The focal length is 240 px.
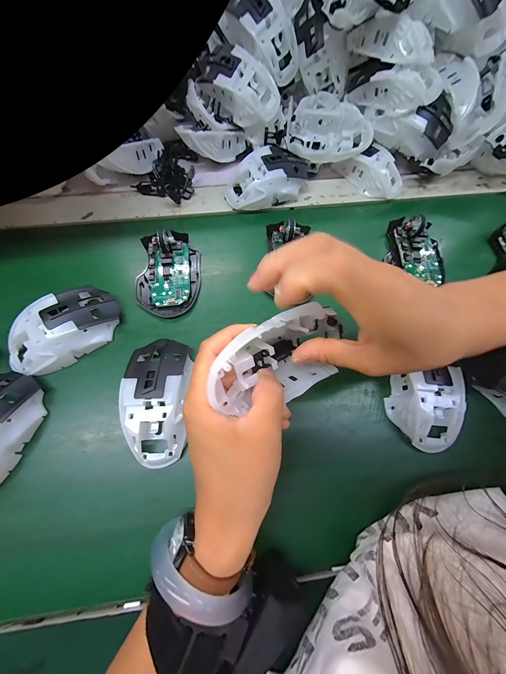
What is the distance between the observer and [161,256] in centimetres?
28.8

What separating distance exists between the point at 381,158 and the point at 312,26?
0.188m

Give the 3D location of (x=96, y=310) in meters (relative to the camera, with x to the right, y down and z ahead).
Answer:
(-0.165, -0.027, 0.251)

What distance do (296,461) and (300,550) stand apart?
6.7 centimetres

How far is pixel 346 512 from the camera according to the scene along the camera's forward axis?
0.219 m

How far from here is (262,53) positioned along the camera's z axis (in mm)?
307

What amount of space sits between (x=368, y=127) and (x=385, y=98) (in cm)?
3.7

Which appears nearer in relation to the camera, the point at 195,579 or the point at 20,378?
the point at 195,579

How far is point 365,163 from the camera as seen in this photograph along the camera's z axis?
1.081 ft

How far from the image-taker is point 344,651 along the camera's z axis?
125 mm

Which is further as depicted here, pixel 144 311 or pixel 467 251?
pixel 467 251

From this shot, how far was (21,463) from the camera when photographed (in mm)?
217

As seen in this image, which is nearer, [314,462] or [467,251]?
[314,462]

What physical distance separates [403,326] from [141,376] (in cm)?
20.6

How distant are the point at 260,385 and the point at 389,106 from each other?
0.400m

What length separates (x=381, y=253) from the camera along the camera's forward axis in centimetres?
31.1

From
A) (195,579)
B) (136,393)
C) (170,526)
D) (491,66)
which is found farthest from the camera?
(491,66)

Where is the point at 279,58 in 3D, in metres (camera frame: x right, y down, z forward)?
(0.036, -0.374, 0.321)

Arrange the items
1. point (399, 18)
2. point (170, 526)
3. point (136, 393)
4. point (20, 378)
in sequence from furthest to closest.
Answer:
1. point (399, 18)
2. point (20, 378)
3. point (136, 393)
4. point (170, 526)

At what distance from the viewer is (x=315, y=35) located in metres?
0.314

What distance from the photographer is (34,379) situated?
23.7cm

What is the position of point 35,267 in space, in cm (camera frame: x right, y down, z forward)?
(-27.2, -8.7, 30.0)

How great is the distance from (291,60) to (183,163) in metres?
0.196
